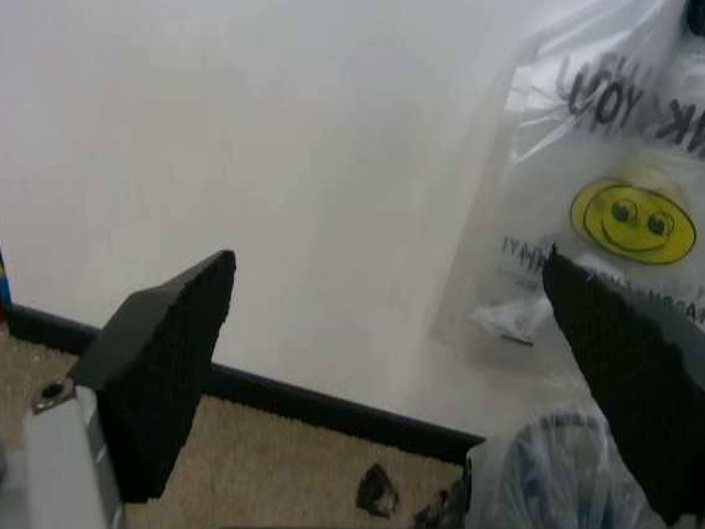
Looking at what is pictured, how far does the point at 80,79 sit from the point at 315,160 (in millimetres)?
279

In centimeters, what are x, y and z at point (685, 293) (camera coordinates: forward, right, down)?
(43.4, 36.4, 2.4)

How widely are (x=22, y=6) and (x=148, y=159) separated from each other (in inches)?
6.56

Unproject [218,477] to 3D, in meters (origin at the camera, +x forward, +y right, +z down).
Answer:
(0.544, -0.182, 0.217)

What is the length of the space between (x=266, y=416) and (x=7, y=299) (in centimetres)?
41.4

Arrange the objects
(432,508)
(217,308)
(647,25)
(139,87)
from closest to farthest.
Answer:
(217,308)
(647,25)
(139,87)
(432,508)

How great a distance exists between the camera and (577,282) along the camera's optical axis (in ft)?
0.357

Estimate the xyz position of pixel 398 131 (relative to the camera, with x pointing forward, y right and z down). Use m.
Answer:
(0.453, 0.052, -0.113)

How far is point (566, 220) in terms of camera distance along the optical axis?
0.435 meters

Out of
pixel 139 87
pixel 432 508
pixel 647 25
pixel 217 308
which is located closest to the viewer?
pixel 217 308

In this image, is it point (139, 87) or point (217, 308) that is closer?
point (217, 308)

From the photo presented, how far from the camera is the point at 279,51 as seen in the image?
43.1cm

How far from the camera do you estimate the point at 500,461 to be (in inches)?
13.49

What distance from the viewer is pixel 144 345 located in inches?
3.17

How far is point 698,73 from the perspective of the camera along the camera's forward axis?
14.94 inches

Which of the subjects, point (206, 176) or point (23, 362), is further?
point (23, 362)

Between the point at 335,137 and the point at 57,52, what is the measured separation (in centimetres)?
32.2

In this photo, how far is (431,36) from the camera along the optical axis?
1.355ft

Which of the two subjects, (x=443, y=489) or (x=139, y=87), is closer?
(x=139, y=87)

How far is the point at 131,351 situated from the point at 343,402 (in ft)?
1.833

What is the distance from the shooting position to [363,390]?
606mm

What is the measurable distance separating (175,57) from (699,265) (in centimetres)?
59.0

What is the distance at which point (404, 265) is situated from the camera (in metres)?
0.517
